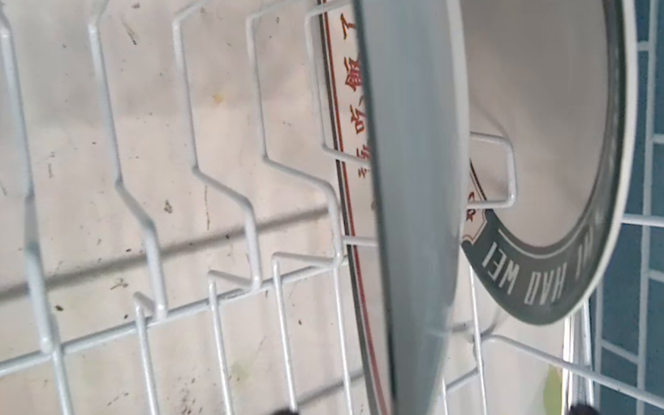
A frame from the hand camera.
**Which is the far one, pixel [267, 118] or pixel [588, 410]?**
Pixel [267, 118]

**Which is the far one, pixel [597, 220] or pixel [280, 153]?**
Pixel [280, 153]

**Less than 0.2 m from the camera: is that where pixel [225, 335] is?**
No

**Please tell me the depth of pixel [285, 79] as seen from the camera.**
0.252 m

**How far away does pixel [242, 218] sit from the point where this was shot?**
0.255 m

